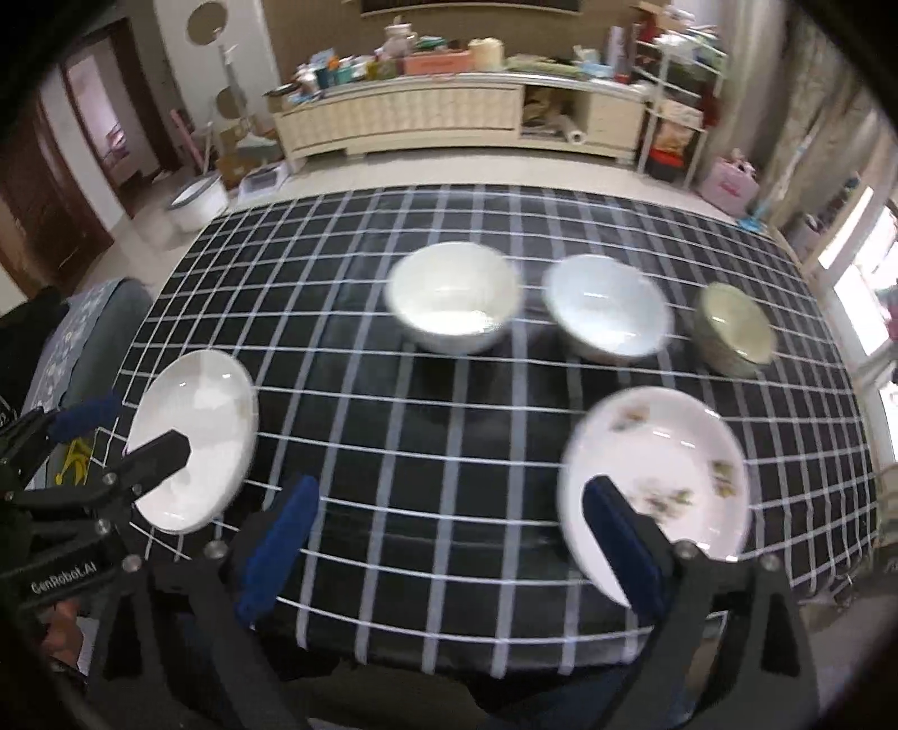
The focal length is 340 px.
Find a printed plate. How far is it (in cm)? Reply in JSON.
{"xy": [656, 477], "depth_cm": 24.1}
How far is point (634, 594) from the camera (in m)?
0.069
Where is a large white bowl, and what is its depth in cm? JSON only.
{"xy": [454, 304], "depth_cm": 33.1}
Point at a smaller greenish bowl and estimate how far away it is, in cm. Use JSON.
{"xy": [733, 329], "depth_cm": 29.2}
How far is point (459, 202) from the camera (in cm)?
43.7
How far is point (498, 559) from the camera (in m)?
0.228
